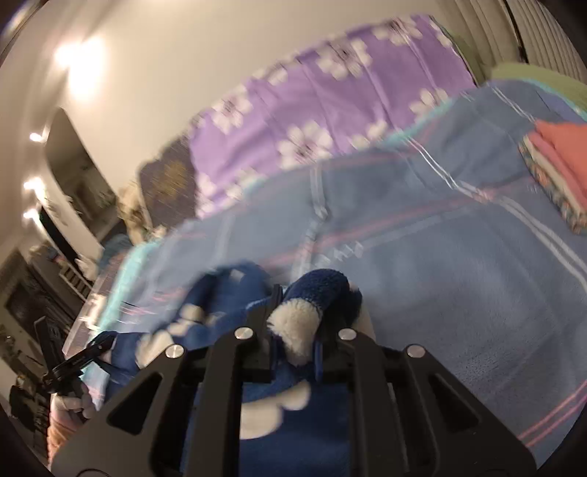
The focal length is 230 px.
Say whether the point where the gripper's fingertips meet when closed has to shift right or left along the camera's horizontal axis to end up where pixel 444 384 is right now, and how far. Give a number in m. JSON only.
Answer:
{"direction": "right", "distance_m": 0.045}

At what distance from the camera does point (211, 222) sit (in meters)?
0.798

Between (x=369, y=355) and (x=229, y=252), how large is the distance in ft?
1.796

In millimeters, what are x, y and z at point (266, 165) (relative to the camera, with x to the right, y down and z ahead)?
(-118, -287, 939)

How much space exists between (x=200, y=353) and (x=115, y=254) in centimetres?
140.5

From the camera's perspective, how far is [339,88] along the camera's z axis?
0.784 metres

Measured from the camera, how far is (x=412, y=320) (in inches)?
6.69

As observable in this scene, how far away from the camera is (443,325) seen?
0.148 metres

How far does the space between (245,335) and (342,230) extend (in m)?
0.304

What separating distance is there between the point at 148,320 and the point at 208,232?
1.199 feet

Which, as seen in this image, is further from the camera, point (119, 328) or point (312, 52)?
point (312, 52)

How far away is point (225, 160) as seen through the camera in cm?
100.5

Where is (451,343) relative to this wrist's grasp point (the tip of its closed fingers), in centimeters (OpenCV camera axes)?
(12.6, 5.4, 0.3)

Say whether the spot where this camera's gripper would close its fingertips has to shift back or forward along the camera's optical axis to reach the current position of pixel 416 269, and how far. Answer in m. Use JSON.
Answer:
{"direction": "forward", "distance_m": 0.081}

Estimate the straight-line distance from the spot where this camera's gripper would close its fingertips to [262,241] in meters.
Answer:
0.415

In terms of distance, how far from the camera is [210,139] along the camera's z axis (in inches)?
40.63

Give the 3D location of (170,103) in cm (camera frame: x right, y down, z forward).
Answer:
(-74.5, -77.3, 104.7)

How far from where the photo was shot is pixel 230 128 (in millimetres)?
977

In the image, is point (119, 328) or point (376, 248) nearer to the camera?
point (376, 248)

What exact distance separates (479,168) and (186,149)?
4.227 feet

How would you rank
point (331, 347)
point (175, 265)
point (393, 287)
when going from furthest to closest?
1. point (175, 265)
2. point (393, 287)
3. point (331, 347)

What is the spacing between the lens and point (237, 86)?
3.031ft

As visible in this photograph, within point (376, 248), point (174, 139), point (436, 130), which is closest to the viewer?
point (376, 248)

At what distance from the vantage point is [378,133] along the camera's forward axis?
0.756 meters

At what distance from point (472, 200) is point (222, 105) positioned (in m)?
1.133

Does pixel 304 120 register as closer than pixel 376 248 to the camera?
No

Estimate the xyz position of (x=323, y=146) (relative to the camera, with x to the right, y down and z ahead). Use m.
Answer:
(0.117, -0.342, 0.851)
